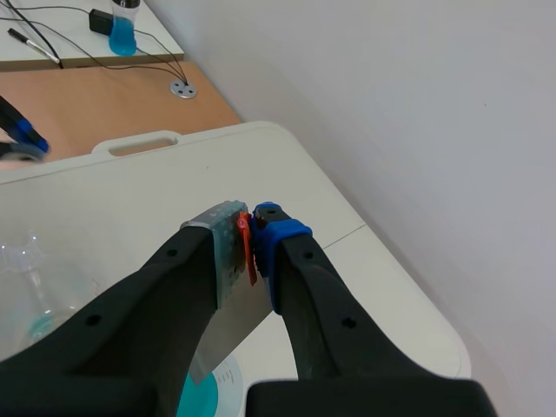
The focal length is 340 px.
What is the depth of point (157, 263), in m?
0.084
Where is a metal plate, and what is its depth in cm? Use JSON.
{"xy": [186, 91], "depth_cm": 92.0}
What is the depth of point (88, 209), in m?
0.411
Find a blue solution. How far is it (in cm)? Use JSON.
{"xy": [122, 43], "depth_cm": 87.9}
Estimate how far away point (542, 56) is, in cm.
45.4
